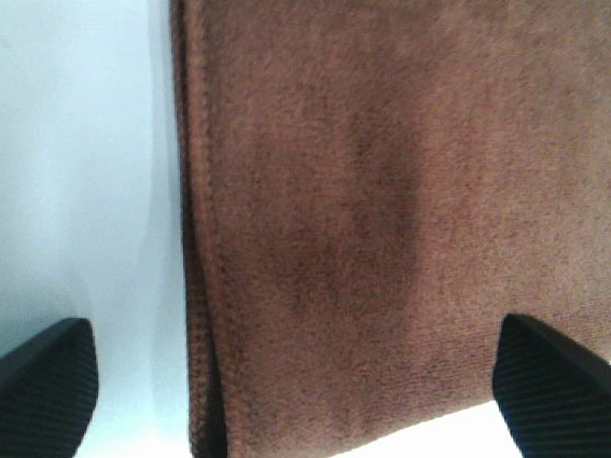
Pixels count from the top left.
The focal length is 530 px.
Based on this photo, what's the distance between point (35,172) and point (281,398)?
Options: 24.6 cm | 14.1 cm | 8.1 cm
8.1 cm
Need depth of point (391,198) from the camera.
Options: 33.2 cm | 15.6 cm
15.6 cm
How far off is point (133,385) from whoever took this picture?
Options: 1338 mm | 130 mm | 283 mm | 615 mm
130 mm
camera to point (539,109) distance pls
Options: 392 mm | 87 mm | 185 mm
185 mm
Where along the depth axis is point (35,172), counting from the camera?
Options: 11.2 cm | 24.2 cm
11.2 cm
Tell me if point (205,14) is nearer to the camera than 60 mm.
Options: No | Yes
No
